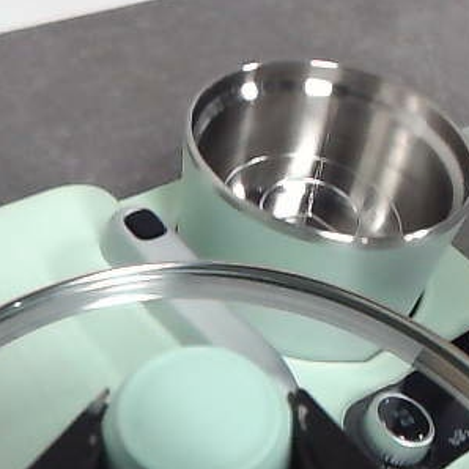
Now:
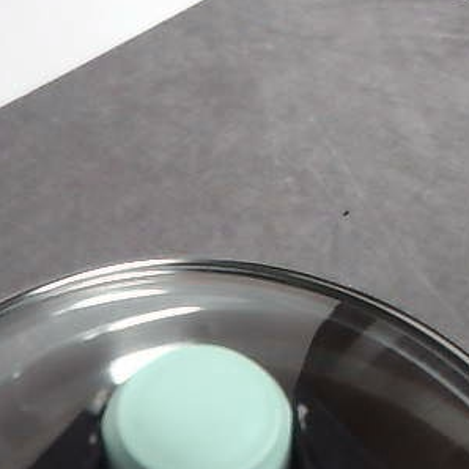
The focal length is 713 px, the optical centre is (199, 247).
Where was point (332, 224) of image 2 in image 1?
hidden
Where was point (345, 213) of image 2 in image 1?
hidden
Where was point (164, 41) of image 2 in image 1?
out of view
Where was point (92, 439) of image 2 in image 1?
on the gripper
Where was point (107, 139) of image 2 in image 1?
[284, 22]
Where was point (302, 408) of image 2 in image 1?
on the gripper
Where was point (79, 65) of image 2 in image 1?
out of view
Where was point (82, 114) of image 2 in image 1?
[271, 2]
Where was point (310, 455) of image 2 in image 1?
on the gripper
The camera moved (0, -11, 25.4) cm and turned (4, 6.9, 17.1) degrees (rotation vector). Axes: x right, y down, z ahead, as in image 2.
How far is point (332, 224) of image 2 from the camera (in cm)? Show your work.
Same point in image 1: hidden, so can't triangulate
Depth ≈ 44.5 cm
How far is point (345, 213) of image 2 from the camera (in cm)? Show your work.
Same point in image 1: hidden, so can't triangulate
Depth ≈ 45.5 cm
